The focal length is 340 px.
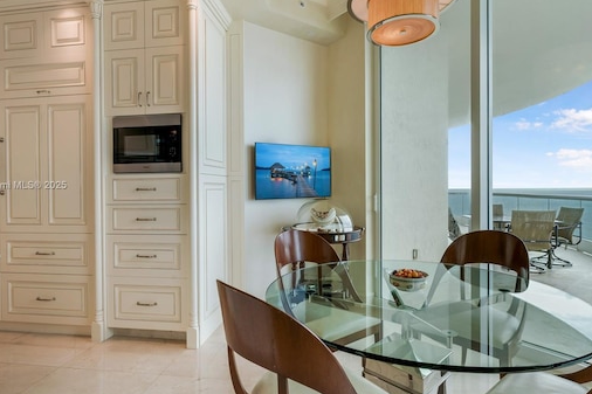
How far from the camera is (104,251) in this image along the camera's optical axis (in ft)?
8.84

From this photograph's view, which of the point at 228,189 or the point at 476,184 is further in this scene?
the point at 228,189

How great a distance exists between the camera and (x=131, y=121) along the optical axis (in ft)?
8.70

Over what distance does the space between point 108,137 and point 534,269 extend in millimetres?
3387

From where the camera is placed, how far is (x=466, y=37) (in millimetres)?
2780

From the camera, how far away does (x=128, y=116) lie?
2653 millimetres

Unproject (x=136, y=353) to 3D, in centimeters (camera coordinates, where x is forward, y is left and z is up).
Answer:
(253, 118, -115)

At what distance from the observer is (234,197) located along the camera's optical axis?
10.9ft

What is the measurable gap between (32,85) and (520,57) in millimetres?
3830

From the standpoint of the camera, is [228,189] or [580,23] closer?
[580,23]

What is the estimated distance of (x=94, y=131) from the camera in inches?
104

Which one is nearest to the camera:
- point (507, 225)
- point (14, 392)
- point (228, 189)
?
point (14, 392)

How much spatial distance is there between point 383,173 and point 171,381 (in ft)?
8.67

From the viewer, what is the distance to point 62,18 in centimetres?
270

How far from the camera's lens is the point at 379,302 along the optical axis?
159 centimetres

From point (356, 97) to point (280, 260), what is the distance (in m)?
2.18

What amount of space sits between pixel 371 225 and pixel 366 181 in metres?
0.46

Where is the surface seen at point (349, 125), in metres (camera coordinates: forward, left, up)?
(3.66, -0.57, 0.77)

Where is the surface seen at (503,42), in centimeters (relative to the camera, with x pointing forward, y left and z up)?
(255, -157, 117)

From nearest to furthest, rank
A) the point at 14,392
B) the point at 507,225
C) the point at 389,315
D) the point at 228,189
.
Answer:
1. the point at 389,315
2. the point at 14,392
3. the point at 507,225
4. the point at 228,189

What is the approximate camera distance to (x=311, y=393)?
3.65ft

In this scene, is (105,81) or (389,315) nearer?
(389,315)

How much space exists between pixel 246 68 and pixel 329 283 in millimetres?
2399
